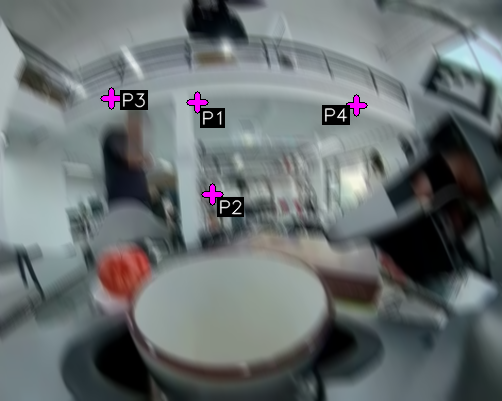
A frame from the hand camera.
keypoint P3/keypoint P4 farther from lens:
Keypoint P4
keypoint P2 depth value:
7.5 ft
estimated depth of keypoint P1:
7.7 ft
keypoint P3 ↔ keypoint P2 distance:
7.4 ft
